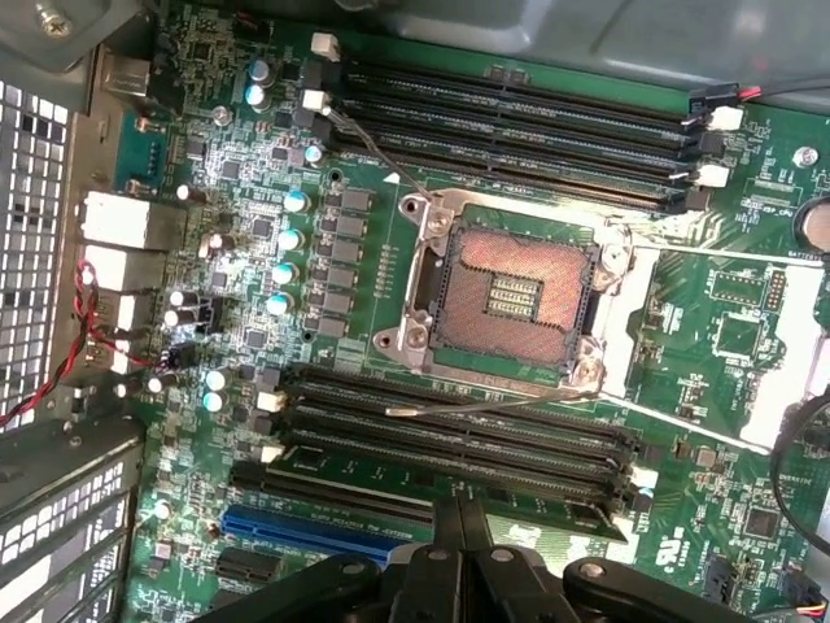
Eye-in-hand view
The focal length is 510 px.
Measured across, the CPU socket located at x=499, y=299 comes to 8.7 centimetres.
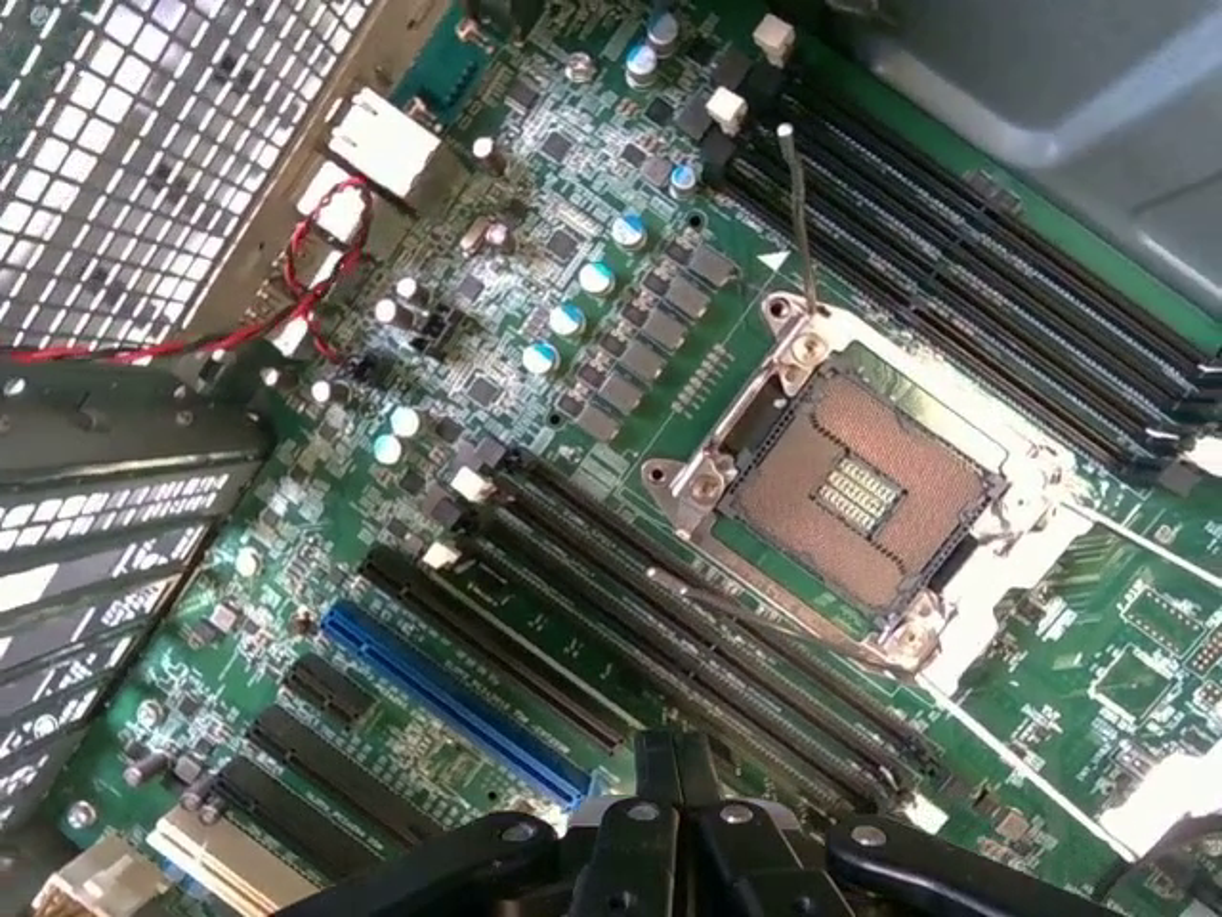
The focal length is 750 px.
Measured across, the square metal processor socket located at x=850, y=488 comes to 5.9 centimetres.
